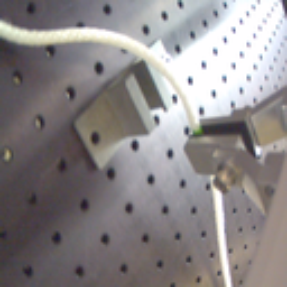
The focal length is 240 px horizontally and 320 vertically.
Depth estimate for the surface at (211, 32), please.
(A) 15 in
(B) 9 in
(C) 3 in
(D) 5 in
Answer: (B)
Quick sanity check: the surface at (50, 119) more than 2 in out from the camera?
(A) Yes
(B) No
Answer: (A)
Which object has the greater depth, the surface at (180, 115) or the surface at (54, 115)?
(A) the surface at (180, 115)
(B) the surface at (54, 115)
Answer: (A)
Is the surface at (48, 254) at less than 3.3 in from the camera?
(A) Yes
(B) No
Answer: (B)
whether the surface at (153, 77) is farther from the viewer than the surface at (19, 229)
(A) No
(B) Yes
Answer: (B)
